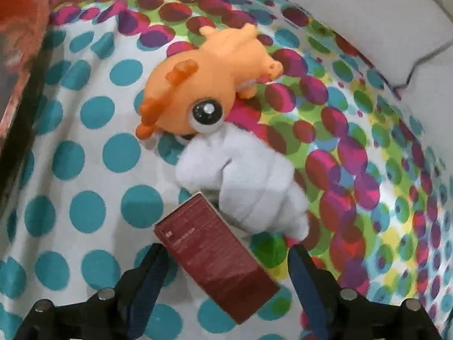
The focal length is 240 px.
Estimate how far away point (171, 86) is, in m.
0.09
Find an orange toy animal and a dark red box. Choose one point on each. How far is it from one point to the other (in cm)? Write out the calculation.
Orange toy animal: pixel (201, 87), depth ≈ 9.6 cm
Dark red box: pixel (215, 256), depth ≈ 10.2 cm
Gap in the image plane ≈ 7.4 cm
Depth gap = 10.2 − 9.6 = 0.6 cm
Straight-line distance = √(gap in the image plane² + depth gap²) = √(7.4² + 0.6²) = 7.4 cm
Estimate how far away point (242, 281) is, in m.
0.10
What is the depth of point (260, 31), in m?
0.17
